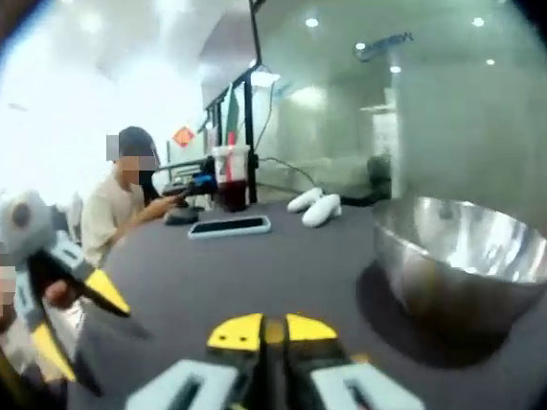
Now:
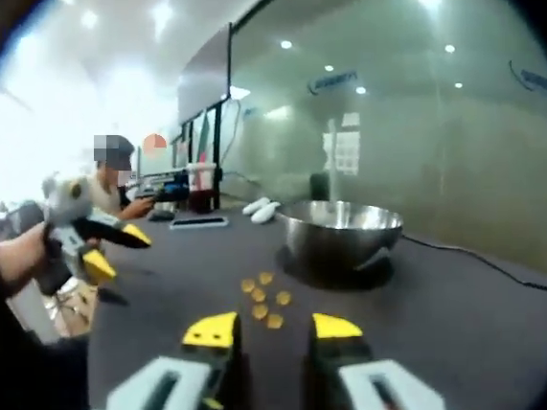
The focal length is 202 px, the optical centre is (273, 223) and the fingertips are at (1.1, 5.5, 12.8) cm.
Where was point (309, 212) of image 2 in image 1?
[416, 217]
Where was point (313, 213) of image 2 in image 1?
[422, 219]
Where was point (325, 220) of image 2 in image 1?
[436, 234]
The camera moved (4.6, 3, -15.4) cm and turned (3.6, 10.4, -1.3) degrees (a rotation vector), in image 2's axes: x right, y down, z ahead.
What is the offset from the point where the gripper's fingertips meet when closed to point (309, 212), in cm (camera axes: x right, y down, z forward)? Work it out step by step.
In image 1: (416, 217)
Lens distortion: too large to triangulate
Depth ≈ 37.2 cm
Right of the camera = (x - centre x) * depth / focal length = (309 - 273) * 37.2 / 202 = 6.6 cm
Down from the camera = (y - centre y) * depth / focal length = (212 - 223) * 37.2 / 202 = -2.0 cm
Offset = (right, down, depth) - fingertips = (6.6, -2.0, 37.2) - (1.1, 5.5, 12.8) = (5.5, -7.5, 24.4) cm
If I closed now, would that point be between the fingertips? no
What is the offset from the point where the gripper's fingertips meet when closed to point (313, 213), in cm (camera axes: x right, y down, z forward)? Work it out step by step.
In image 1: (422, 219)
Lens distortion: too large to triangulate
Depth ≈ 37.2 cm
Right of the camera = (x - centre x) * depth / focal length = (313 - 273) * 37.2 / 202 = 7.4 cm
Down from the camera = (y - centre y) * depth / focal length = (213 - 223) * 37.2 / 202 = -1.8 cm
Offset = (right, down, depth) - fingertips = (7.4, -1.8, 37.2) - (1.1, 5.5, 12.8) = (6.3, -7.3, 24.4) cm
If I closed now, would that point be between the fingertips? no
